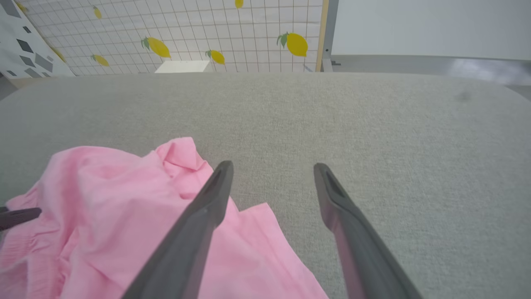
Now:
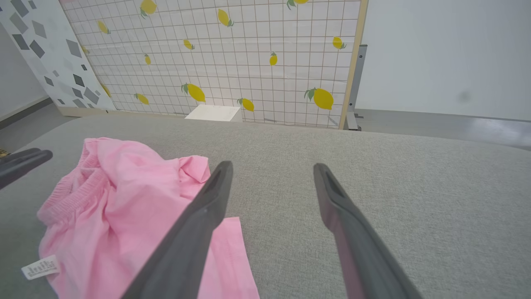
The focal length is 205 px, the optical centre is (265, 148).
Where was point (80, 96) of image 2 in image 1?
[31, 64]
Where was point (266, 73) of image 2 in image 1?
[233, 18]
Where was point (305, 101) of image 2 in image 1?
[279, 49]
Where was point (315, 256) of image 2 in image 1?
[273, 190]
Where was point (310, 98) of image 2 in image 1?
[283, 44]
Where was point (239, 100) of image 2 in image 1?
[207, 53]
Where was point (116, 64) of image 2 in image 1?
[62, 22]
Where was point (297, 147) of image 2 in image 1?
[261, 91]
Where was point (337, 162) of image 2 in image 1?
[300, 102]
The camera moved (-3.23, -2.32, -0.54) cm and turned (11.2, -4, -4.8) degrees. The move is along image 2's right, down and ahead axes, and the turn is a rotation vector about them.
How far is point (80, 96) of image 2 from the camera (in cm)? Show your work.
Same point in image 1: (31, 64)
Lens distortion: too large to triangulate
Estimated depth ≈ 118.7 cm
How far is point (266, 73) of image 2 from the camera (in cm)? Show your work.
Same point in image 1: (233, 18)
Lens distortion: small
Without the rotation = (233, 18) rotated by (-11.2, 4, 4.8) degrees = (258, 68)
Shift in x = 258 − 266 = -8 px, too small to triangulate
Estimated depth ≈ 83.6 cm
